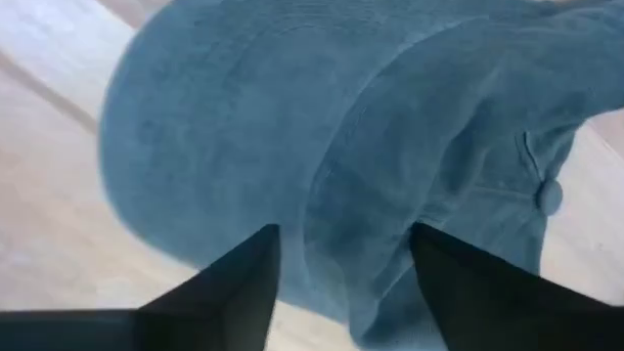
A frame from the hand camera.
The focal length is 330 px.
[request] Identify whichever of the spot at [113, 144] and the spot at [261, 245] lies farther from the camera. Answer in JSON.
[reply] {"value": "spot at [113, 144]"}
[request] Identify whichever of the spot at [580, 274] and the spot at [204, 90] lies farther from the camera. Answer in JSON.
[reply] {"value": "spot at [580, 274]"}
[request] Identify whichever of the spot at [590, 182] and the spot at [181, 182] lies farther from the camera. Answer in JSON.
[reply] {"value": "spot at [590, 182]"}
